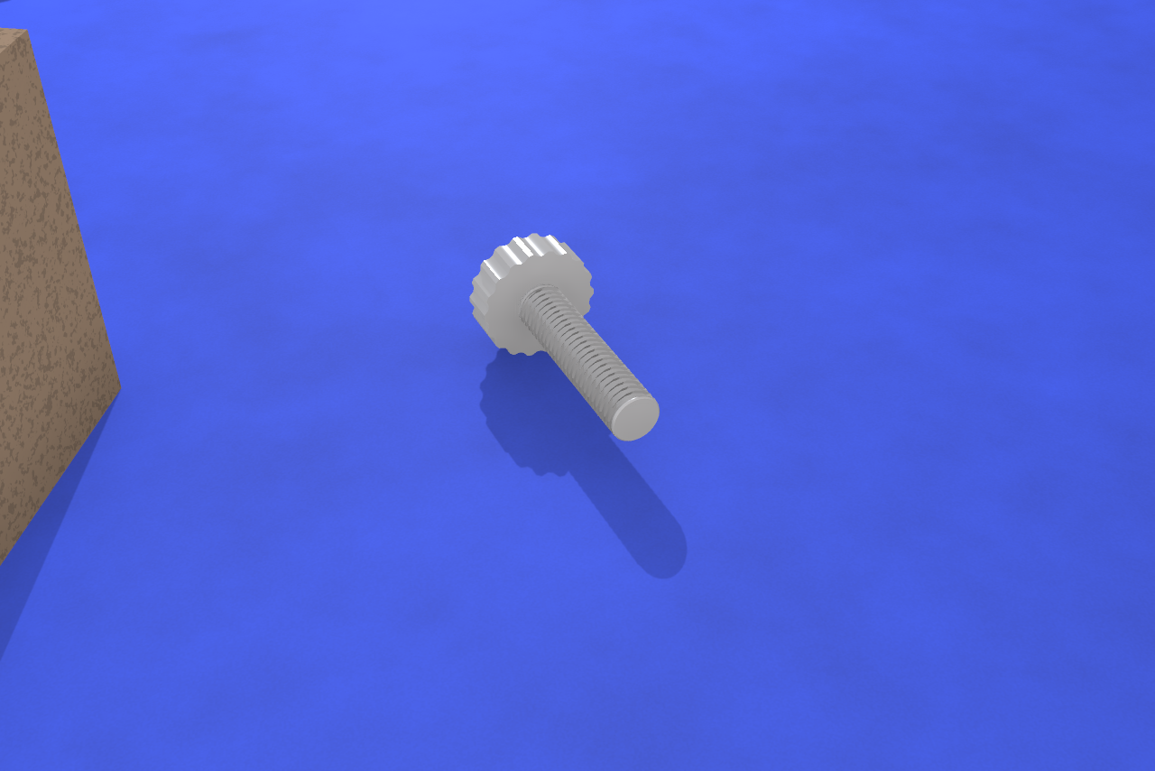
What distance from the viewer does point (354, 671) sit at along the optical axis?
13.76 inches

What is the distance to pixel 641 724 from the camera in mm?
336

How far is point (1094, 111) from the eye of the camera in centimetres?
58.8

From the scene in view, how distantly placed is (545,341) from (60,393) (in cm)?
14.3

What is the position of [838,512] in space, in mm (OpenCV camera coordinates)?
(74, 36, 394)

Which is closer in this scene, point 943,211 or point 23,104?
point 23,104

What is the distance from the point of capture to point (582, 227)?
517mm

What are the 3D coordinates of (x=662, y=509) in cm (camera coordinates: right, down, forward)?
(2.4, 3.5, 39.6)

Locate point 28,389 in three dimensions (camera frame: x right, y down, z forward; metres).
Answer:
(-0.152, 0.001, 0.386)

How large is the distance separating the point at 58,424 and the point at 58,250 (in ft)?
0.166

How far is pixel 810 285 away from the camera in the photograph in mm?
485

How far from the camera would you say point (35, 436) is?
39.2cm

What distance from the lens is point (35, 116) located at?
37.7cm

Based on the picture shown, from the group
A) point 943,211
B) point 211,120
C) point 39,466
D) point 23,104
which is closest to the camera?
point 23,104

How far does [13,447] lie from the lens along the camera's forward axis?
381 millimetres

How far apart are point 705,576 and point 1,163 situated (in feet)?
0.702

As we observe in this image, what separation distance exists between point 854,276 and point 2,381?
0.280 metres

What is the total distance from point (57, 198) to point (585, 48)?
1.014 feet

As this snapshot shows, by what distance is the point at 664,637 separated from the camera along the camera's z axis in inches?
14.07

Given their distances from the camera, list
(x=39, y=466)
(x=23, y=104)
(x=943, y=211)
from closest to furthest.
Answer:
(x=23, y=104) → (x=39, y=466) → (x=943, y=211)

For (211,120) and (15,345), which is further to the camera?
(211,120)

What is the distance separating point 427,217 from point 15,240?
0.180m
